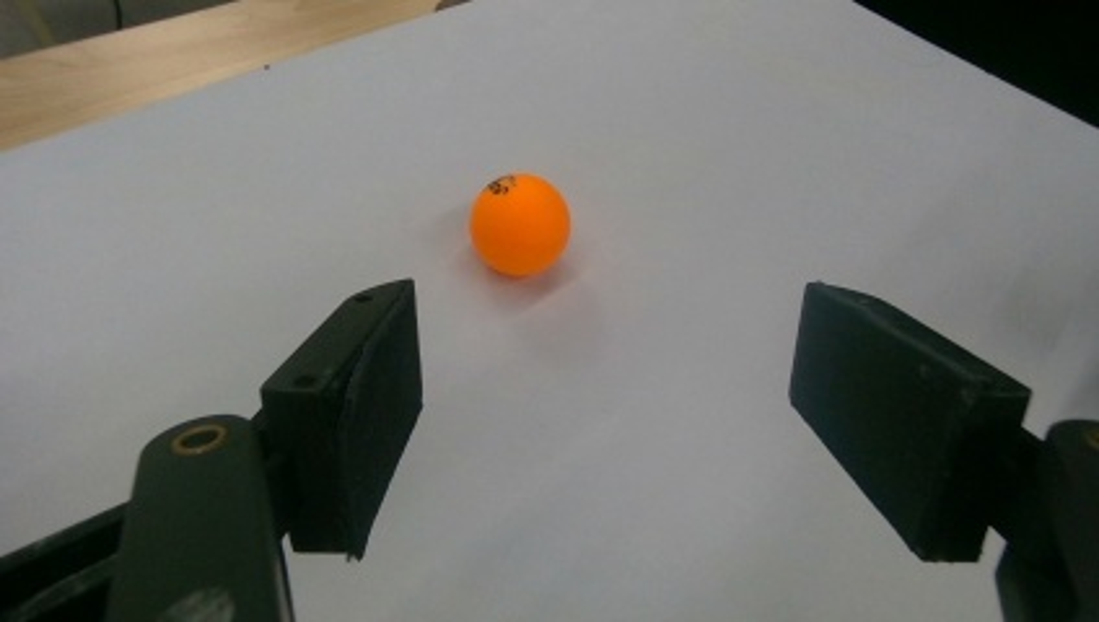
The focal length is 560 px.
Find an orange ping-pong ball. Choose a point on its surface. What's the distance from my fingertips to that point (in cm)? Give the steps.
Where the fingertips would meet: pixel (599, 321), depth ~ 11.2 cm
Orange ping-pong ball: pixel (519, 226), depth ~ 21.1 cm
Forward = object depth - fingertip depth = 21.1 - 11.2 = 9.9 cm
Right of the fingertips ~ -2.1 cm
Down from the fingertips ~ -3.4 cm
Straight-line distance = sqrt(forward**2 + right**2 + down**2) = sqrt(9.9**2 + (-2.1)**2 + (-3.4)**2) = 10.7 cm
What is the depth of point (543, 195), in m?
0.214
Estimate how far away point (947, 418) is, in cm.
6.9
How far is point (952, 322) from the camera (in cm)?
25.5
